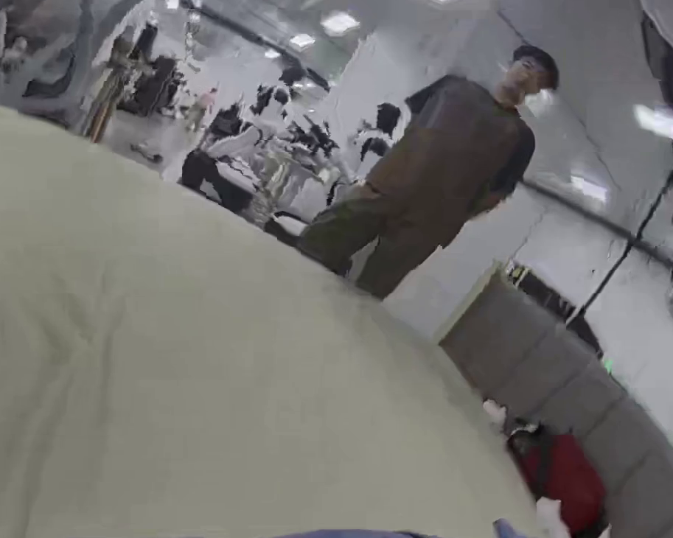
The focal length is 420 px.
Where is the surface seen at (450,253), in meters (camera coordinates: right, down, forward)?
(0.988, -0.168, 3.650)

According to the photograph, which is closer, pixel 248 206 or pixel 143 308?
pixel 143 308

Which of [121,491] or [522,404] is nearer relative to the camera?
[121,491]

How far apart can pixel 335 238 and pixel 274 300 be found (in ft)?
3.564

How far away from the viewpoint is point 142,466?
0.624 ft

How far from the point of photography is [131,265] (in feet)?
1.273

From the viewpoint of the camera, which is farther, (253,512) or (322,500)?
(322,500)

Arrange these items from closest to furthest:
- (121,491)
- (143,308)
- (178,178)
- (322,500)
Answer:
(121,491)
(322,500)
(143,308)
(178,178)

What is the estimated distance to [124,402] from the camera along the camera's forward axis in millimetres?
222

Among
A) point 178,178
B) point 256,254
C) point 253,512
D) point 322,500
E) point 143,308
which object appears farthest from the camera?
point 178,178

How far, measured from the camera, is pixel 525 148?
1.525 meters

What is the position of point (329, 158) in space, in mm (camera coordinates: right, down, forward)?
(-20, -885, 3366)

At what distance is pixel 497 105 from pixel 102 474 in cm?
169.8

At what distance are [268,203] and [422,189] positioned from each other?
2.875m

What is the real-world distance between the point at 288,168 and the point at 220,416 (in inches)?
160.75

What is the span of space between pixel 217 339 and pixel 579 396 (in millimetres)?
1073

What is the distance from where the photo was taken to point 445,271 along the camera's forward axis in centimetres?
369.9

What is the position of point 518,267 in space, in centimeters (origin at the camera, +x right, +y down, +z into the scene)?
(229.9, -13.6, 515.6)

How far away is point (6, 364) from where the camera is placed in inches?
6.99

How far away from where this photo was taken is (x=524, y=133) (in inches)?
59.21

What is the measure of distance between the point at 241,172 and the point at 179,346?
3.672m

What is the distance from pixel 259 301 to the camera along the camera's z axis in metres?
0.550

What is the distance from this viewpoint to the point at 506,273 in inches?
58.76
